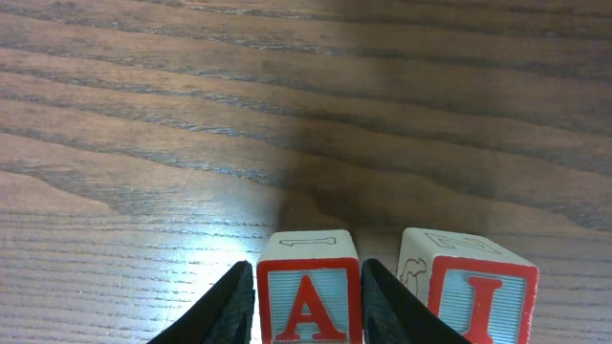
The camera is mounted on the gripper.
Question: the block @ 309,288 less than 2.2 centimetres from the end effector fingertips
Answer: Yes

